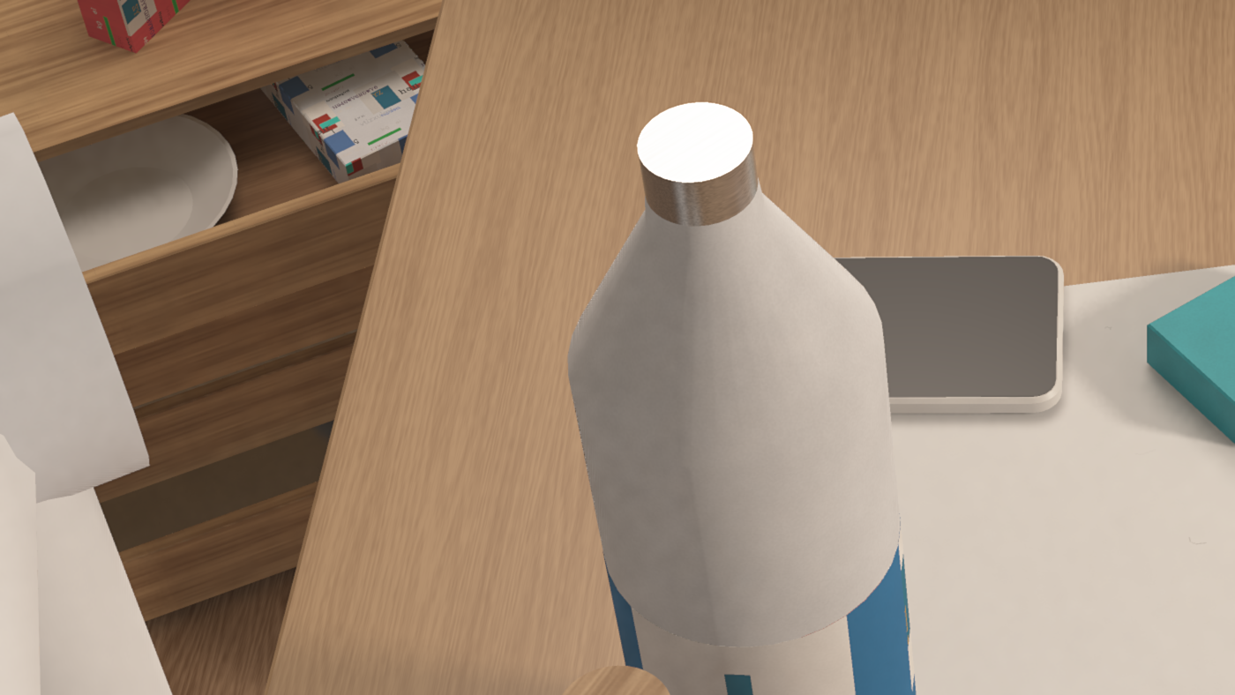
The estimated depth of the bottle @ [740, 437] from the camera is 84 cm.
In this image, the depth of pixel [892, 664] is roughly 94 cm.
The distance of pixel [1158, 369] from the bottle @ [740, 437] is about 36 cm.
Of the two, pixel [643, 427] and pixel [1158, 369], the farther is pixel [1158, 369].
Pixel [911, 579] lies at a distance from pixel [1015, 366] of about 10 cm.
